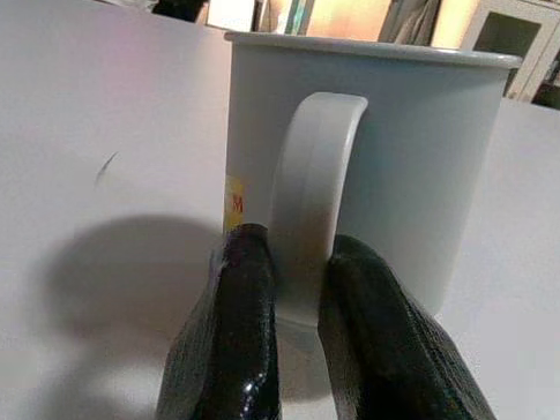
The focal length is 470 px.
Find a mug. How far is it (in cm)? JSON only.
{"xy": [403, 151], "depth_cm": 10.7}
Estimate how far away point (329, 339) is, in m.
0.085
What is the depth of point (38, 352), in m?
0.128
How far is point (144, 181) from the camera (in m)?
0.221
